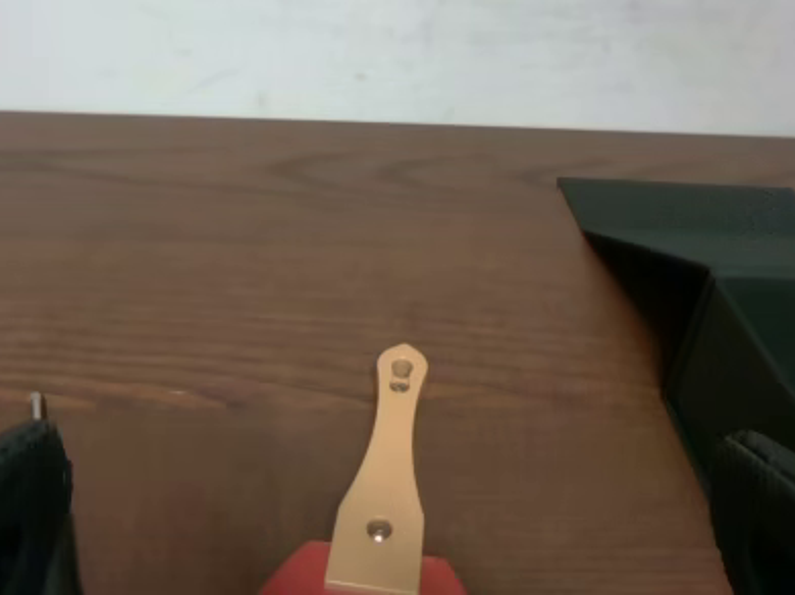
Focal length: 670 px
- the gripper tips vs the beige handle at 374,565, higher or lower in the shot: Higher.
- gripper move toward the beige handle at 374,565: 0.7 cm to the left, 14.1 cm down, 8.9 cm forward.
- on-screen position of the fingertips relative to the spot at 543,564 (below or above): Above.
